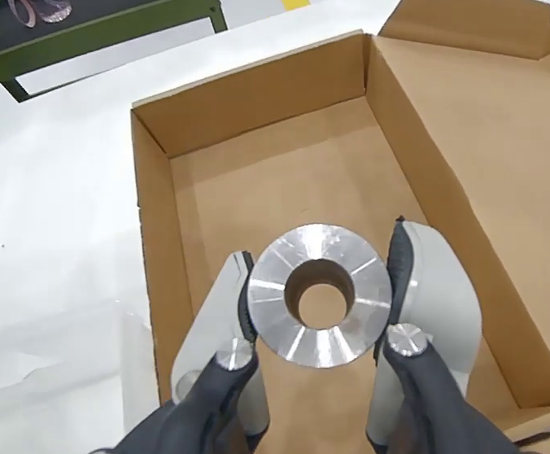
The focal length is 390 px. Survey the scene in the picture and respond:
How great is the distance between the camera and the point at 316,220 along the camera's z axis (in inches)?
12.89

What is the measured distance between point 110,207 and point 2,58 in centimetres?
65.5

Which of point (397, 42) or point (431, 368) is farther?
point (397, 42)

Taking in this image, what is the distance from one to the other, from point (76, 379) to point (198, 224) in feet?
0.490

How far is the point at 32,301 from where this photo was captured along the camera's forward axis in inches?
14.33

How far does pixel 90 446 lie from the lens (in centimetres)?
28.8

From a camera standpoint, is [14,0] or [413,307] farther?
[14,0]

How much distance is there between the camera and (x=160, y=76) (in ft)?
1.552

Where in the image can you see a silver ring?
(323,344)

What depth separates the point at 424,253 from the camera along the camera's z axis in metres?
0.106

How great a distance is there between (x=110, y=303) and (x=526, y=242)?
0.804 ft

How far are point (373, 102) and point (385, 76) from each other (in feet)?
0.150

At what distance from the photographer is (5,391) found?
0.957 feet

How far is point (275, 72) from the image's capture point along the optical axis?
1.132ft

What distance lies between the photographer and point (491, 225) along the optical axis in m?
0.222

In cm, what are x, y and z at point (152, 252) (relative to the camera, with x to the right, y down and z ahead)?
(-8.6, 1.9, 28.5)

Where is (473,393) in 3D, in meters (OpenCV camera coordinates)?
(0.129, 0.111, 0.234)
